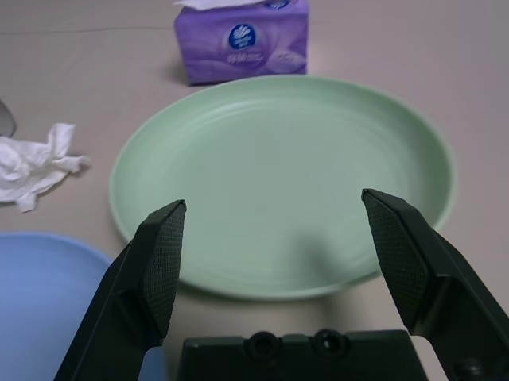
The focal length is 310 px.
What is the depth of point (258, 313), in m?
0.150
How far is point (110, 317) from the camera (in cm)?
7.5
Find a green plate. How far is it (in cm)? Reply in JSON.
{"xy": [278, 182], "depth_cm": 21.1}
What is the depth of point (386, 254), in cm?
10.5
